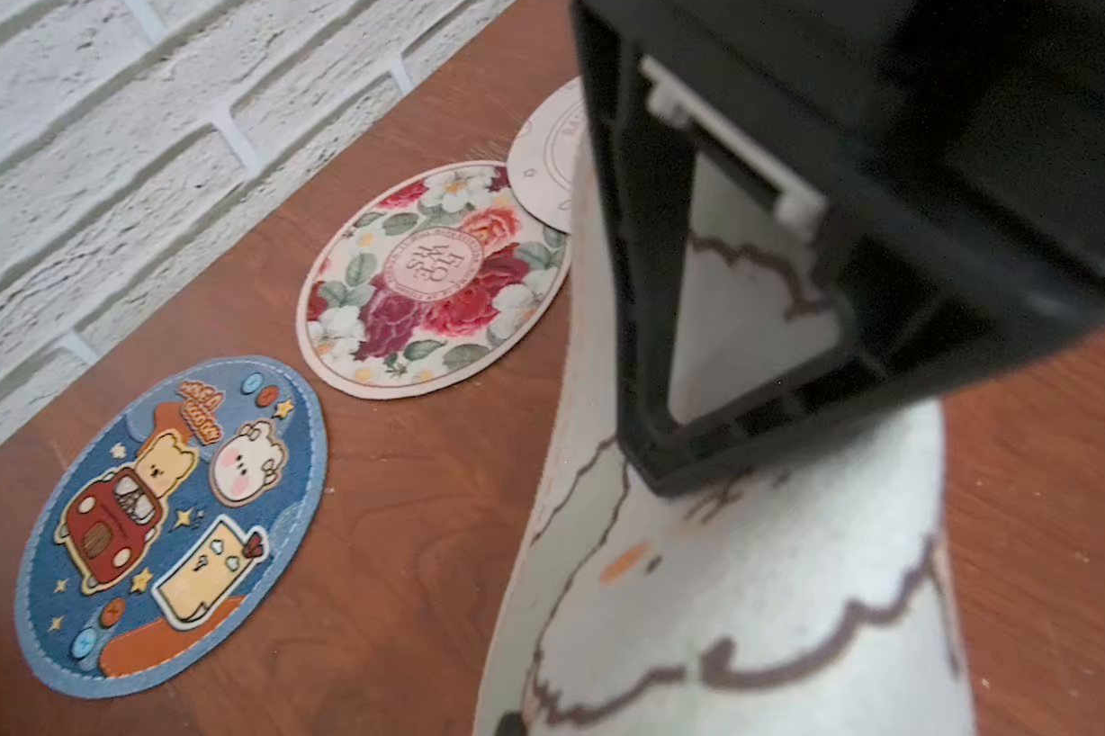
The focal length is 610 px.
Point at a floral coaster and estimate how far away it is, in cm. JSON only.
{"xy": [434, 282], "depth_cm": 36.4}
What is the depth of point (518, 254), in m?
0.356
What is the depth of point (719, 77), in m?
0.061
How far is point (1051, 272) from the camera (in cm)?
4.9
